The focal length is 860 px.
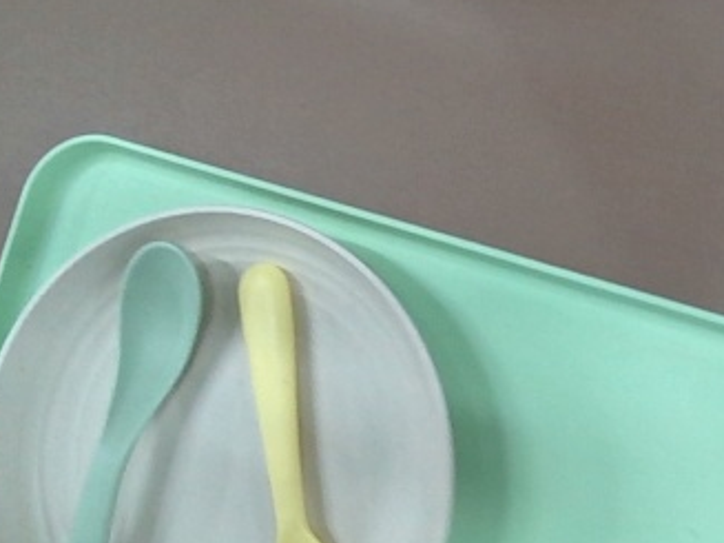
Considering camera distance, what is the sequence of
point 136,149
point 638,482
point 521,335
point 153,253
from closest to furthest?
1. point 638,482
2. point 521,335
3. point 153,253
4. point 136,149

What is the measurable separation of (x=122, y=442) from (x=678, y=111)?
9.57 inches

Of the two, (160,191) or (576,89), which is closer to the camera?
(576,89)

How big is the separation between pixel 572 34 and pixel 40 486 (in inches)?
10.73

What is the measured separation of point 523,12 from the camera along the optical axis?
337mm

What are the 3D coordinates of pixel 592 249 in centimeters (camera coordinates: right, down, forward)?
(8.7, -0.8, 31.4)

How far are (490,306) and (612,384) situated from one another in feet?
0.179

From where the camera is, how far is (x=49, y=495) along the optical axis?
0.356m

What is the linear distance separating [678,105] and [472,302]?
0.108 m

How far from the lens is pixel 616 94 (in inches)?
12.57

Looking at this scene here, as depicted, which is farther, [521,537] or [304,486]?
[304,486]

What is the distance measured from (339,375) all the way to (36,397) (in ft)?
0.392

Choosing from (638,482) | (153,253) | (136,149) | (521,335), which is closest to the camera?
(638,482)

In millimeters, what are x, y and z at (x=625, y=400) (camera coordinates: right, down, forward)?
(96, 47, 301)

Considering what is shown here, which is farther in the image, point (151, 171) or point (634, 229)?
point (151, 171)

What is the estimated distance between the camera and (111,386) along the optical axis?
14.22 inches

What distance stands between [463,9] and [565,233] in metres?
0.101

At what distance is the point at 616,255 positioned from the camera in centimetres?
31.1

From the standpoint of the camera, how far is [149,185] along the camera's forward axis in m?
0.383

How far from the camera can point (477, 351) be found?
1.062ft

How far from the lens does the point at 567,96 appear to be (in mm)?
326

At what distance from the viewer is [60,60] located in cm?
41.2

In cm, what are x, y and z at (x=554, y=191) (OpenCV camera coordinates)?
(7.4, -3.1, 32.3)
